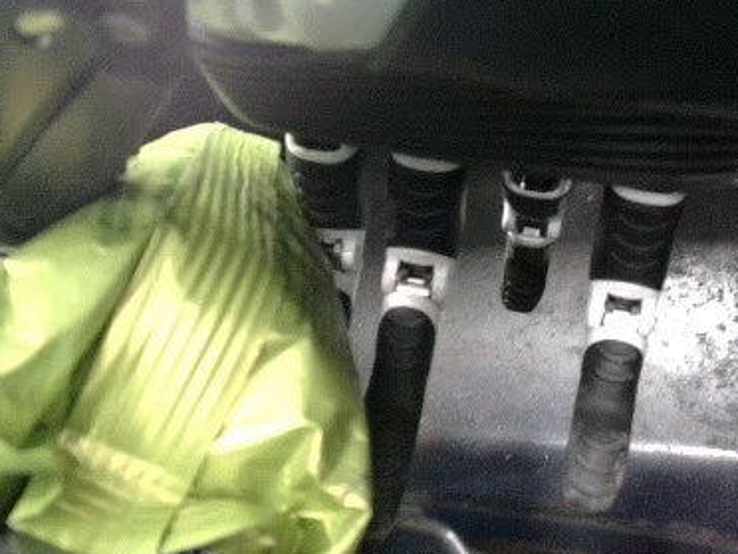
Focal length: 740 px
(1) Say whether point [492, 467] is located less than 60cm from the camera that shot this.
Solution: yes
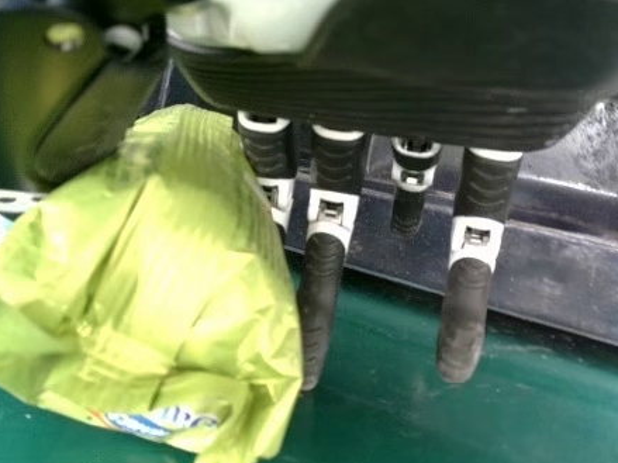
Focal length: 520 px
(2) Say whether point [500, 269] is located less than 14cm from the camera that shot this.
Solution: no
